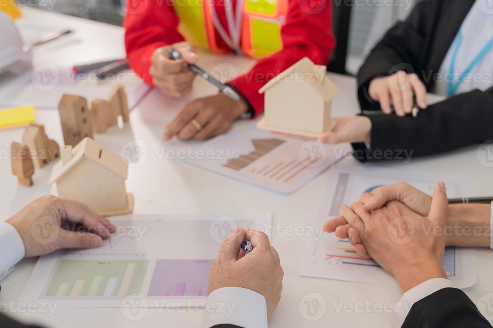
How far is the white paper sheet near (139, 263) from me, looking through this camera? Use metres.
0.85 metres
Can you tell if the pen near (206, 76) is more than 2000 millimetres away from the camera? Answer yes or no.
No
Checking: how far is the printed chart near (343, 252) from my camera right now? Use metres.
0.86 metres
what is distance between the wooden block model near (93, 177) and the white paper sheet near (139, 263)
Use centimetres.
14 centimetres
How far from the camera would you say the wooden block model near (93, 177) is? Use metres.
0.91 metres
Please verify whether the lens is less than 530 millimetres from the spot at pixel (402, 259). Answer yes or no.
No
